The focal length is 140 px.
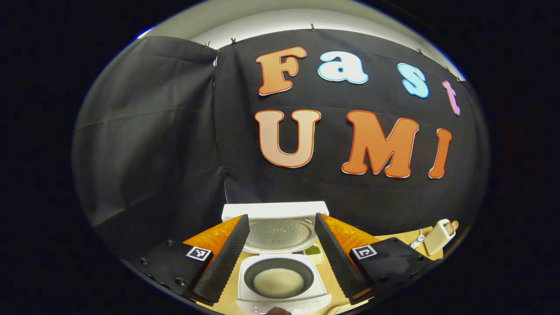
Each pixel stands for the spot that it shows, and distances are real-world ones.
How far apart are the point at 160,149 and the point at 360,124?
2.851ft

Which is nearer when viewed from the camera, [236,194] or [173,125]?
[173,125]

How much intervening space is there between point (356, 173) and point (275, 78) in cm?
65.1

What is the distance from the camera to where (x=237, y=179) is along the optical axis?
890 millimetres

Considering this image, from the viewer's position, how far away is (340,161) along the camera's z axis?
564mm

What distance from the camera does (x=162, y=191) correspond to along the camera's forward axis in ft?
1.536

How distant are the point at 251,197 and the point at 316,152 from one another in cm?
57.9

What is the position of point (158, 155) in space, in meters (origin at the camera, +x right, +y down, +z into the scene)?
(-0.534, -0.024, 0.450)

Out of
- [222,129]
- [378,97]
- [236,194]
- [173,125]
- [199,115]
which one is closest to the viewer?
[378,97]

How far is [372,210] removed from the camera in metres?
0.516

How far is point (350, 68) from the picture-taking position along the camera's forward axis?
0.444 meters

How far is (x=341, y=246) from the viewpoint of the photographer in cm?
7.6

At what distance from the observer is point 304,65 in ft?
1.741

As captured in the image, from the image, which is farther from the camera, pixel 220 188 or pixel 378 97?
pixel 220 188

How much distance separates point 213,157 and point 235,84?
0.530 m

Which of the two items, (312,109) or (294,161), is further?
(294,161)

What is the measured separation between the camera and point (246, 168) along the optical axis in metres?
0.854

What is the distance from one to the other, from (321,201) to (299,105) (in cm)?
49.4

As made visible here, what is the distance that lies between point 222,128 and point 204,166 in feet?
0.929

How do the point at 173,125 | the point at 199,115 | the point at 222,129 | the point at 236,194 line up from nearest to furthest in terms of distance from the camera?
the point at 173,125 < the point at 199,115 < the point at 222,129 < the point at 236,194

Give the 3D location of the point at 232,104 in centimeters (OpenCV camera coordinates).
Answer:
(-27.5, -37.3, 74.5)

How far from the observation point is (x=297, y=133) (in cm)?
62.9

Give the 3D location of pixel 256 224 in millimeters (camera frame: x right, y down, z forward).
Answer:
(-51, 168, 285)
